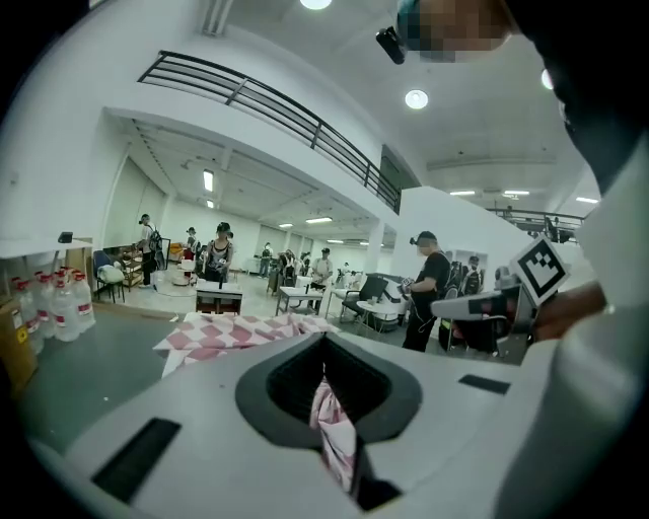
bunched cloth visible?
Yes.
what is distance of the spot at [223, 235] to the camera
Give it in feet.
6.4
